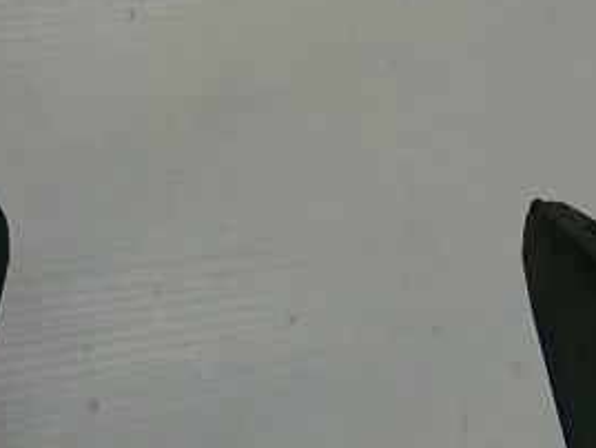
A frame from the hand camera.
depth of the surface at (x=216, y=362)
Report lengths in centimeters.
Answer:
34.0 centimeters or so.
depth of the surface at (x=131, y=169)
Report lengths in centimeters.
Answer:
31.7 centimeters or so.
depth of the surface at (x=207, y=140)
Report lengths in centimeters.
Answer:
33.0 centimeters or so.
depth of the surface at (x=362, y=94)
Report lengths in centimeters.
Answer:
36.3 centimeters or so.
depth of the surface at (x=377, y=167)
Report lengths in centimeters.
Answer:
37.0 centimeters or so.
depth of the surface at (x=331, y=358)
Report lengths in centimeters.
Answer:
36.4 centimeters or so.
